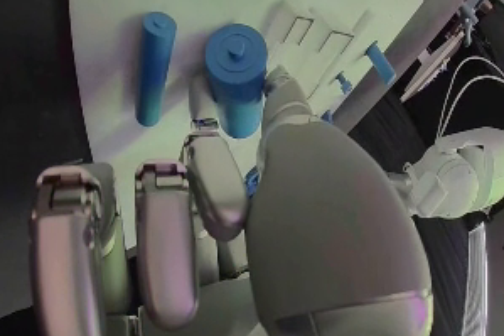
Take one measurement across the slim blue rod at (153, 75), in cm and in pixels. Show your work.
True size ≈ 4.9 cm
Endpoints: (148, 127), (161, 11)
Size in the image = √((161 − 148)² + (127 − 11)²) = 117 px
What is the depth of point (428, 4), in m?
0.281
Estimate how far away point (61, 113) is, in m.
0.090
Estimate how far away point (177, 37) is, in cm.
10.1
